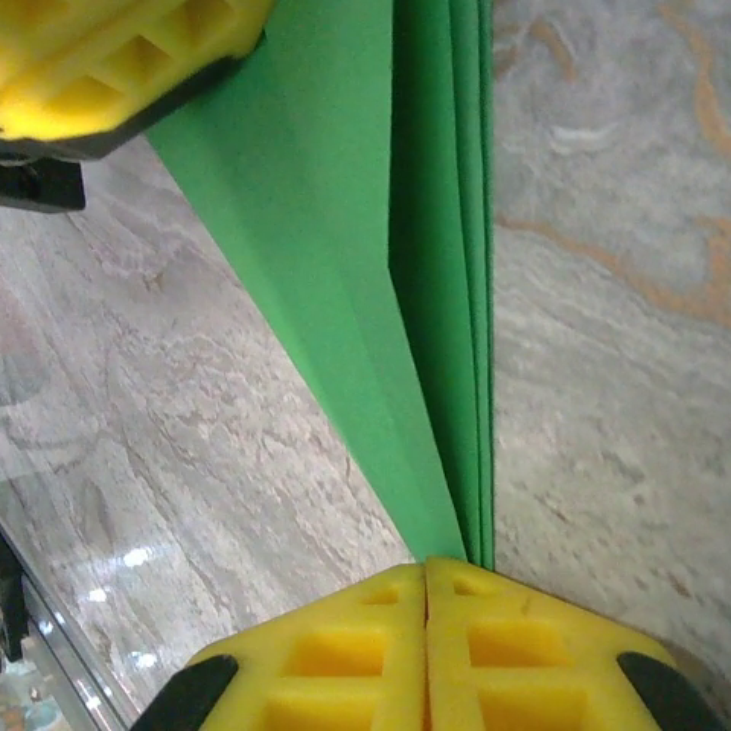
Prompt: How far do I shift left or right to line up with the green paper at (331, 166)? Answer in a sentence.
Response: It comes to 1.6 cm left.

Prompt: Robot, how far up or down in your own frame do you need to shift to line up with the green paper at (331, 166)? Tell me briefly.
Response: Around 6.0 cm up, I think.

